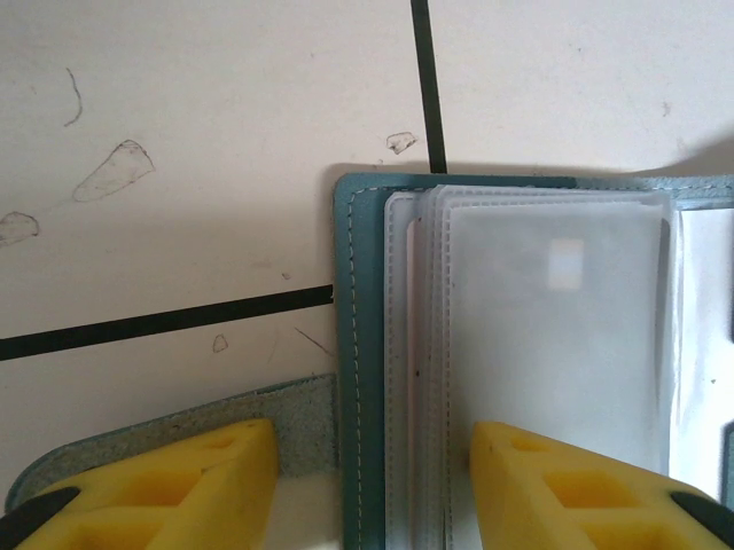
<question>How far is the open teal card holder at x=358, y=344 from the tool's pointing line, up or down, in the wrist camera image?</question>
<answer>Around 0.7 inches up, I think.</answer>
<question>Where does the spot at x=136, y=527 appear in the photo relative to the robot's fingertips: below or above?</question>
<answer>In the photo, the spot at x=136, y=527 is below the robot's fingertips.</answer>
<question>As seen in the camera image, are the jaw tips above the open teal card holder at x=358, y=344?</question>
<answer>No.</answer>
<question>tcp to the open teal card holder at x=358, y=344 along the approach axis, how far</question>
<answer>Roughly 0.4 inches.</answer>
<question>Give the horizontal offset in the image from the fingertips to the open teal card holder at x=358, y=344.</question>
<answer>That's 0.1 inches to the left.</answer>
